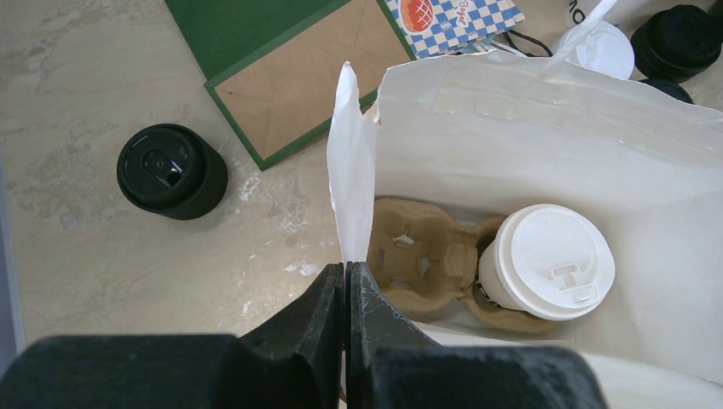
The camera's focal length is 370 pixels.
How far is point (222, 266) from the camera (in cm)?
38.5
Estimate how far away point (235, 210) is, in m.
0.398
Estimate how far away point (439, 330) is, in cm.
36.5
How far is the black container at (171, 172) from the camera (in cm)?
35.4
